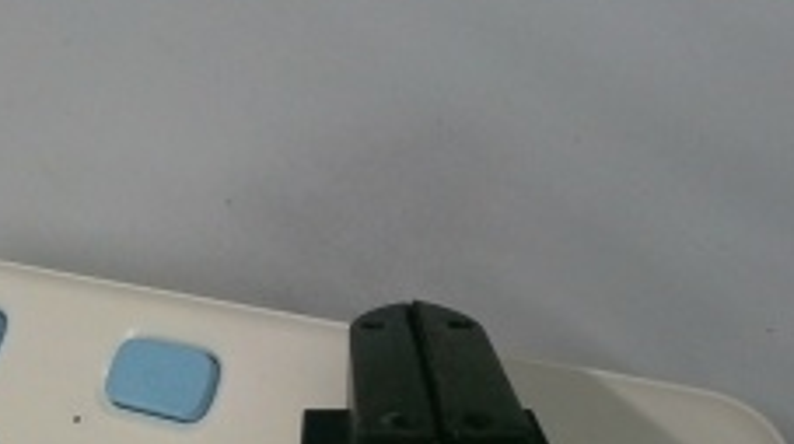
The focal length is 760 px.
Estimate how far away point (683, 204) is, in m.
0.144
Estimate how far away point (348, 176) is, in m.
0.163
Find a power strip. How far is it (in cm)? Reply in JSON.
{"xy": [29, 438], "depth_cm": 12.3}
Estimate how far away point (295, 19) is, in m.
0.183
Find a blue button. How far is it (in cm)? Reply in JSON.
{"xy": [166, 372], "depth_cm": 12.2}
